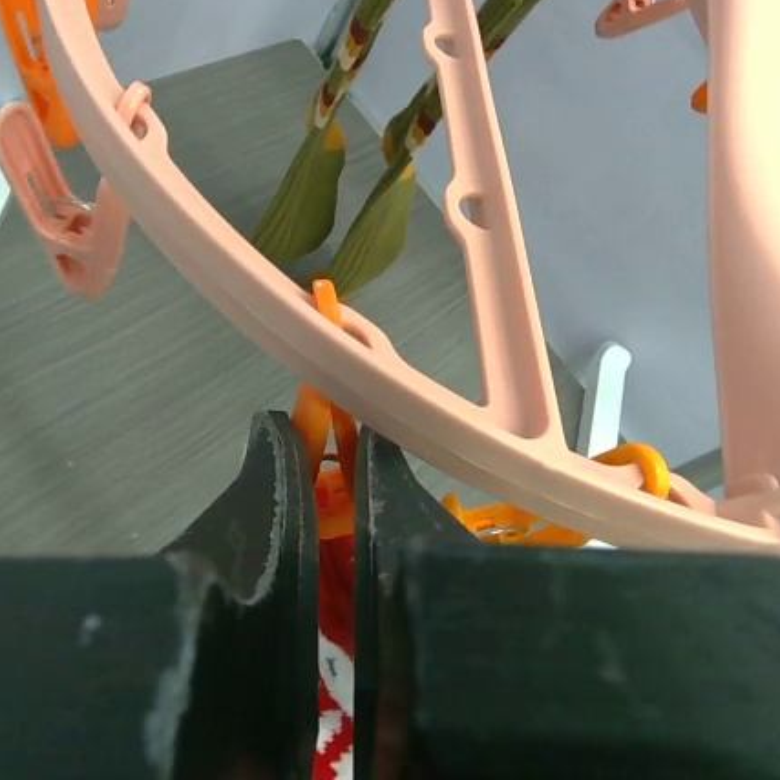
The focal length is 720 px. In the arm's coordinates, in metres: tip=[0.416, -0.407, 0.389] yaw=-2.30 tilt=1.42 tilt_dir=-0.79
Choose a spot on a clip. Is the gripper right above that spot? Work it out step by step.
Clip: at (322, 400)
Going straight down, the gripper lands at: (120, 652)
Offset right in the image: about -0.011 m (measured parallel to the ground, though from here the point appears right of the landing spot)
Offset up in the image: about -0.006 m (measured parallel to the ground, though from here the point appears above the landing spot)
Image right, in the arm's axes = (cos(yaw), sin(yaw)) = (cos(-2.30), sin(-2.30)) = (-0.666, -0.746)
Image up, in the arm's axes = (-sin(yaw), cos(yaw)) = (0.746, -0.666)
Move = offset right * image right + offset up * image up = -0.011 * (-0.666, -0.746) + (-0.006) * (0.746, -0.666) = (0.003, 0.012) m
Target = tip + move = (0.416, -0.407) + (0.003, 0.012) = (0.419, -0.395) m
Length of the move = sqrt(0.003^2 + 0.012^2) = 0.012 m
Lined up (within 0.02 m)? 0.012 < 0.02, so yes
